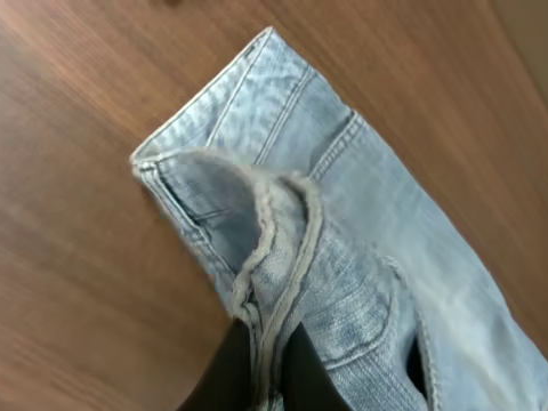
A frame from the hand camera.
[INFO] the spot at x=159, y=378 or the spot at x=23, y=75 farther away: the spot at x=159, y=378
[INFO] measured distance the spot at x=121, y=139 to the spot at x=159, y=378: 14.9 cm
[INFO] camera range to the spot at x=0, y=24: 19.1 cm
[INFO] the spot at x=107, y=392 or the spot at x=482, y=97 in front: the spot at x=107, y=392
